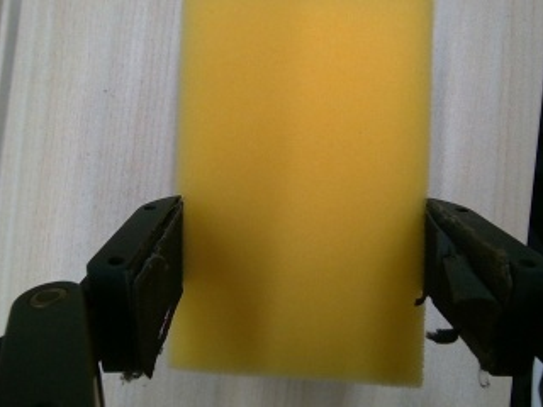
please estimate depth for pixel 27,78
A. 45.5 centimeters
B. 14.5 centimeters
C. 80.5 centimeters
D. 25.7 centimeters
B. 14.5 centimeters

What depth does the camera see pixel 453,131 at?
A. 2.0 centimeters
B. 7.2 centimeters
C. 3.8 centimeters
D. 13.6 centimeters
D. 13.6 centimeters

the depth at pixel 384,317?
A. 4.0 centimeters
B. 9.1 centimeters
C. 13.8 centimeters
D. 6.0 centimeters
B. 9.1 centimeters

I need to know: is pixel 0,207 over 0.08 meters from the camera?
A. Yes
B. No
A. Yes

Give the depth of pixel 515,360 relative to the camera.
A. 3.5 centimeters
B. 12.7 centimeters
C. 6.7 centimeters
C. 6.7 centimeters

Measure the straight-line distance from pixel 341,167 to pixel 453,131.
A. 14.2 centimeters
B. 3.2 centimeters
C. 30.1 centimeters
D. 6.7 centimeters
D. 6.7 centimeters

